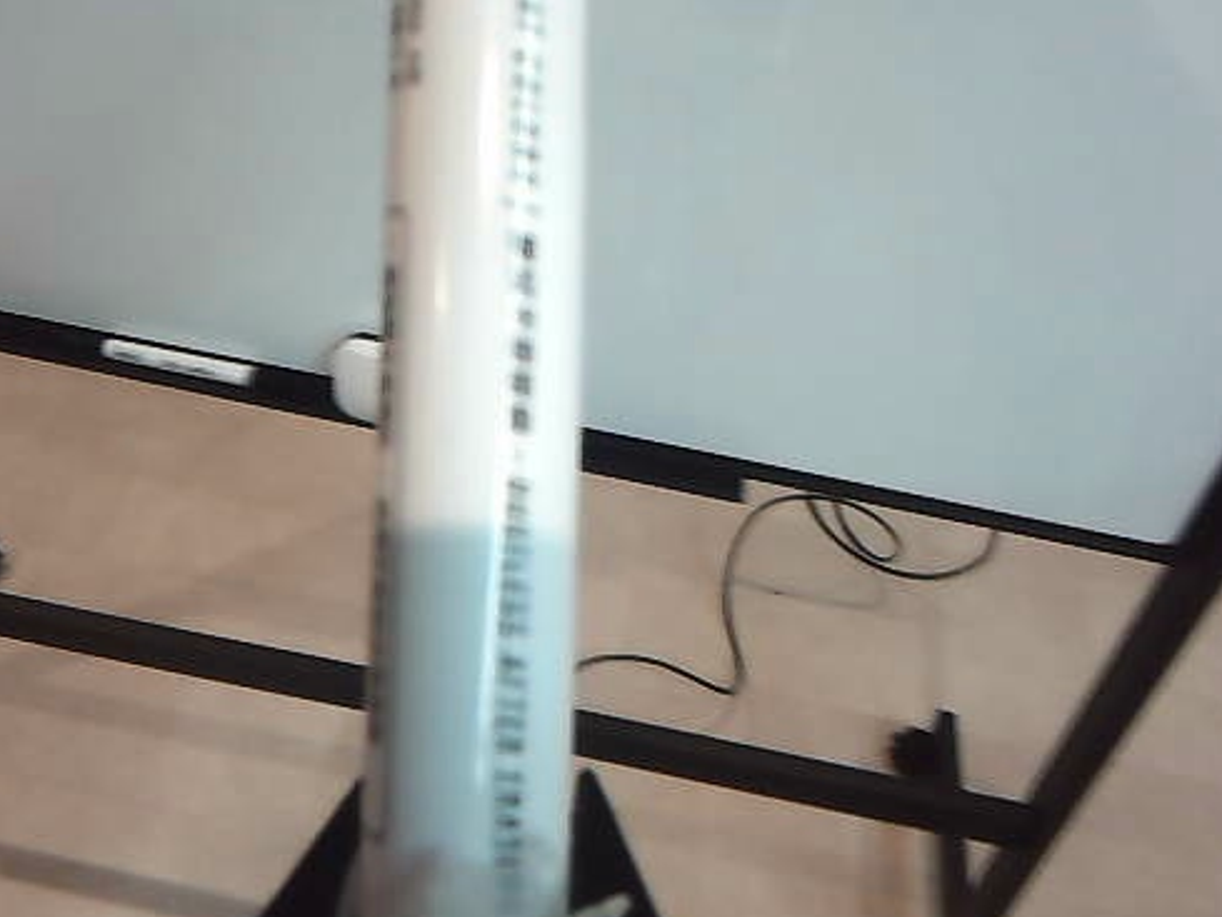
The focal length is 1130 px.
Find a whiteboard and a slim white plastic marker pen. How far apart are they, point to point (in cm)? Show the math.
Whiteboard: pixel (983, 48), depth ≈ 57.3 cm
Slim white plastic marker pen: pixel (516, 456), depth ≈ 8.0 cm
Difference in the image plane ≈ 25.8 cm
Depth difference = 57.3 - 8.0 = 49.3 cm
Straight-line distance = sqrt(difference in the image plane^2 + depth difference^2) = sqrt(25.8^2 + 49.3^2) = 55.6 cm
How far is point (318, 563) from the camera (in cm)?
152.9
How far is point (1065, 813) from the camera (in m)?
0.919
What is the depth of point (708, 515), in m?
1.646
